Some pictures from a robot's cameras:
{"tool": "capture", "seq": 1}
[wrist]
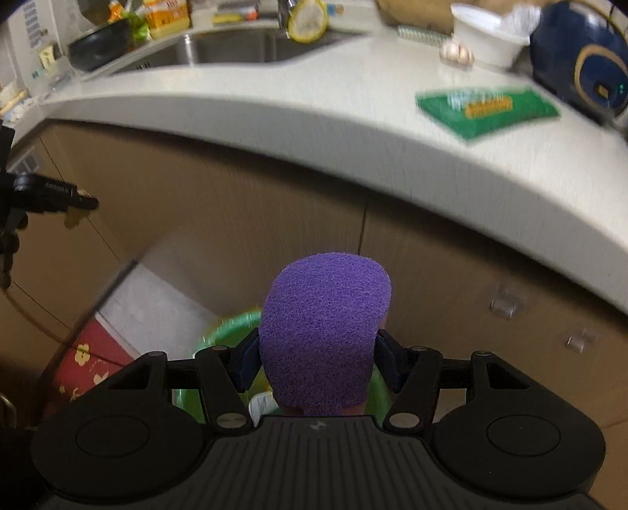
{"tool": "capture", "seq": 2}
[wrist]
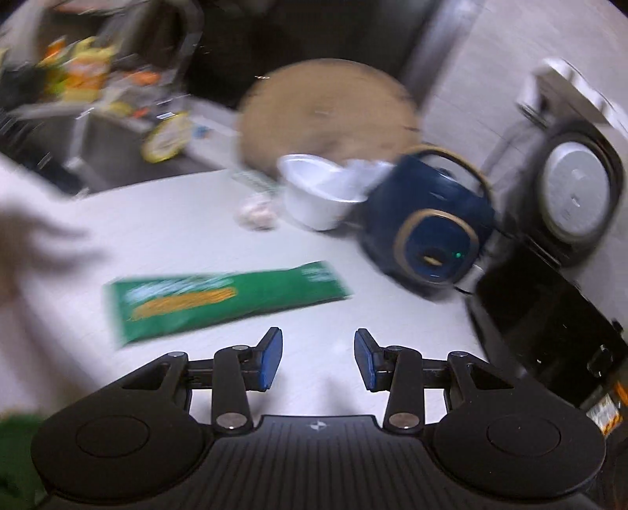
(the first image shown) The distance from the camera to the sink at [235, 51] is 644 millimeters.
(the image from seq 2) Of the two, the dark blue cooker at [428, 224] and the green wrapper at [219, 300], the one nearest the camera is the green wrapper.
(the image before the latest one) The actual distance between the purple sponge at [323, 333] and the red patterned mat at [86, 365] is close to 1275 millimeters.
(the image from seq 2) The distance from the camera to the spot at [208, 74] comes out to 608 millimeters.
